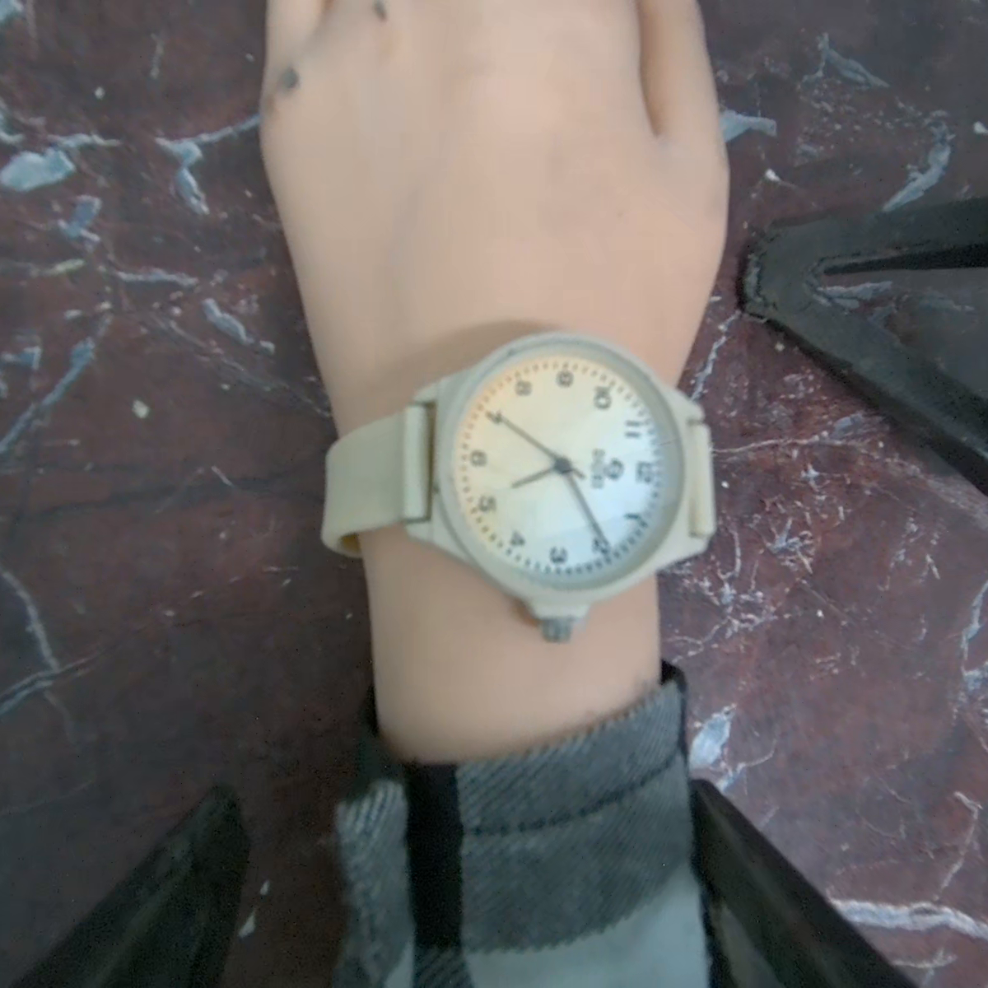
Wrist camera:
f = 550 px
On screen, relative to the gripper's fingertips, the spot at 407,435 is higher.
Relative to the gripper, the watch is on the right.
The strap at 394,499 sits 53 mm from the gripper's fingertips.
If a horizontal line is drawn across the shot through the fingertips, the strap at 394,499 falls above it.
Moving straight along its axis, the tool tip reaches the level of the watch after 6 mm.
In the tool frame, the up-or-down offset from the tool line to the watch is 58 mm up.
